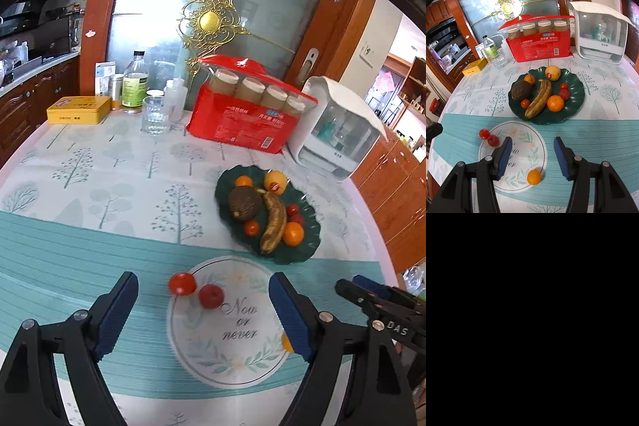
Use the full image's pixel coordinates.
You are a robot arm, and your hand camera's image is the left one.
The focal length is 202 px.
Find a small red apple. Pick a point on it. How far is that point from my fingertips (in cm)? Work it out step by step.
Where the fingertips would meet: at (200, 274), depth ≈ 13.1 cm
Small red apple: at (210, 296), depth ≈ 24.7 cm
Forward = object depth − fingertip depth = 24.7 − 13.1 = 11.6 cm
Right of the fingertips ≈ 1.3 cm
Down from the fingertips ≈ 6.0 cm
Straight-line distance = √(forward² + right² + down²) = √(11.6² + 1.3² + 6.0²) = 13.1 cm
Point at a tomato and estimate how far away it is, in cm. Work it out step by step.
Location: (182, 283)
Opposite edges: (167, 286), (195, 282)
Apparent size = √((195 − 167)² + (286 − 282)²) = 28 px
True size ≈ 3.7 cm
Depth = focal length × true size ÷ apparent size = 202 × 3.7 ÷ 28 = 26.7 cm
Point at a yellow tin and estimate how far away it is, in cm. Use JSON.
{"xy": [79, 110], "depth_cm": 40.5}
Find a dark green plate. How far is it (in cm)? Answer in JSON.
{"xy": [309, 244], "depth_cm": 35.6}
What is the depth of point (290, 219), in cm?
38.1
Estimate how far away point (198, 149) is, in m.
0.472
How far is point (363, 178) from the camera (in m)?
1.616
